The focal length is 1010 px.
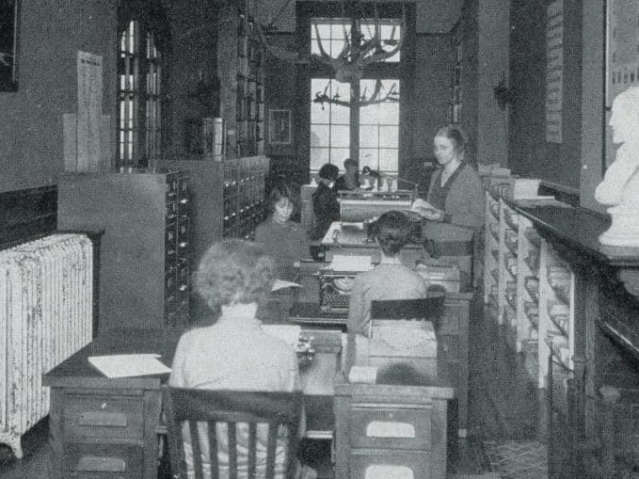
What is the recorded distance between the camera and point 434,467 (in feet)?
11.4

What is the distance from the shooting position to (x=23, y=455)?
5.44 m

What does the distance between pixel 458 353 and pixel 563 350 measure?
36.2 inches

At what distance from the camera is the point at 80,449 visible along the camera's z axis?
143 inches

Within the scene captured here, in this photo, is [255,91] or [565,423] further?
[255,91]

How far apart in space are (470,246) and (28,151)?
10.1ft

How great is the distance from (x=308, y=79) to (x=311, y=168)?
5.22 ft

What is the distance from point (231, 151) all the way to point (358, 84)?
1974 millimetres

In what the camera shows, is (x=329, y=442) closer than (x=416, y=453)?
No

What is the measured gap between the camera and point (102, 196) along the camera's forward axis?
743cm

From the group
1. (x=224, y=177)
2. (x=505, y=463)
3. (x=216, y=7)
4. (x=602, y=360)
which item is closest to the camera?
(x=602, y=360)

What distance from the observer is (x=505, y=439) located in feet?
18.7

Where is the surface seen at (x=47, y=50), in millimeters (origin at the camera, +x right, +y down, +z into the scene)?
(-1886, -1315, 7147)

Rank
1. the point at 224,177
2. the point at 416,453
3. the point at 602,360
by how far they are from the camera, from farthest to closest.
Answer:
the point at 224,177 > the point at 602,360 > the point at 416,453

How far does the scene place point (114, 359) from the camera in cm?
386

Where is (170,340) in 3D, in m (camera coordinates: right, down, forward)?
(-0.62, 0.42, 4.24)

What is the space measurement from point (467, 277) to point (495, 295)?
3268mm

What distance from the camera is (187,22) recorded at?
1174 cm

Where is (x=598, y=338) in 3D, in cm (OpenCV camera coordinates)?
(117, 42, 419)

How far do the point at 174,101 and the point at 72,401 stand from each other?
782cm

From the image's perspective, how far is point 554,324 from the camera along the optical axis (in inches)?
261

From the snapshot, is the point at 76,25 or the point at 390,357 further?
the point at 76,25

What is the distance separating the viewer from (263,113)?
16.6m
